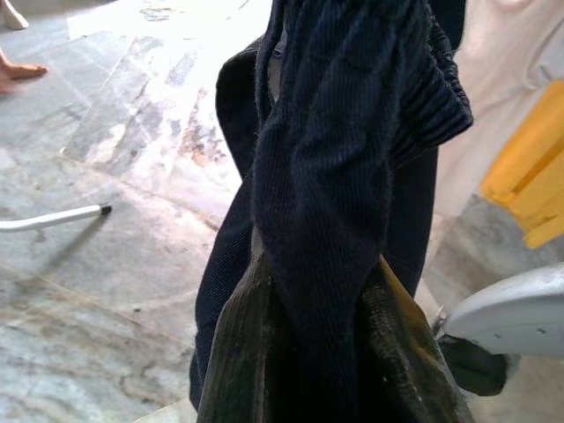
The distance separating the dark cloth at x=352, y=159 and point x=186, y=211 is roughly ninety-four centimetres.
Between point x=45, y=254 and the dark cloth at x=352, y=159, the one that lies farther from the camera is point x=45, y=254.
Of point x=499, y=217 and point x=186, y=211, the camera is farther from point x=499, y=217.
